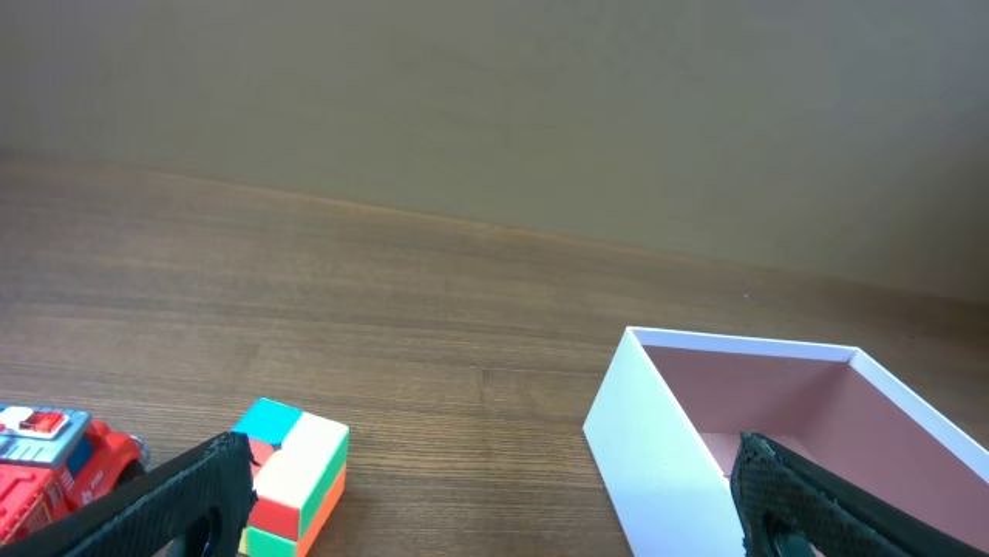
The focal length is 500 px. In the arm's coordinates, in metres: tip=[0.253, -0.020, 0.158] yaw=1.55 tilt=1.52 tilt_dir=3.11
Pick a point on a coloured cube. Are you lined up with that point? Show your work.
Coloured cube: pixel (300, 441)
Going straight down, the gripper lands: below the image
Gap right in the image: about -0.065 m
Gap up in the image: about 0.102 m
Image right, in the arm's axes = (cos(yaw), sin(yaw)) = (cos(1.55), sin(1.55)) = (0.021, 1.000)
Image up, in the arm's axes = (-sin(yaw), cos(yaw)) = (-1.000, 0.021)
Move = gap right * image right + gap up * image up = -0.065 * (0.021, 1.000) + 0.102 * (-1.000, 0.021) = (-0.103, -0.063) m
New position = tip + move = (0.253, -0.020) + (-0.103, -0.063) = (0.150, -0.083) m
Length of the move = sqrt((-0.103)^2 + (-0.063)^2) = 0.121 m
Lined up (within 0.02 m)? 0.121 >= 0.02, so no
